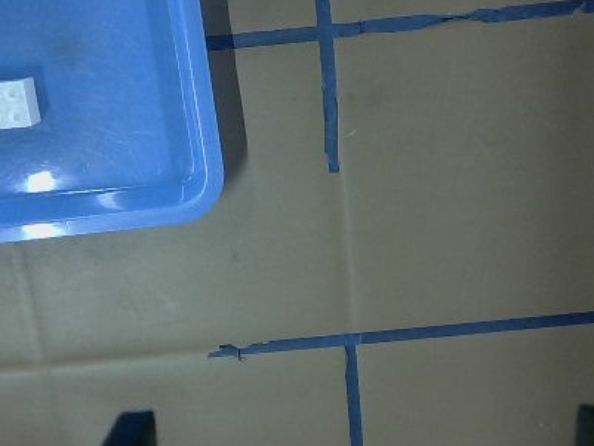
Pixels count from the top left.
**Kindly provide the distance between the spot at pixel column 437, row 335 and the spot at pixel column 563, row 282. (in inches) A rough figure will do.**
Somewhere around 4 inches.

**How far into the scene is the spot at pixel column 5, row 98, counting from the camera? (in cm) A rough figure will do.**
Close to 47 centimetres.

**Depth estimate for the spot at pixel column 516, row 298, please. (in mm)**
The depth is 534 millimetres.

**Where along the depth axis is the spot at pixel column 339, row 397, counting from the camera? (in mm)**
562 millimetres, roughly.

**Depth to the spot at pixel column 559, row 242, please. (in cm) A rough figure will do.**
Estimated at 52 centimetres.

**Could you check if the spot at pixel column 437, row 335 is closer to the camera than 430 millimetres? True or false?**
false

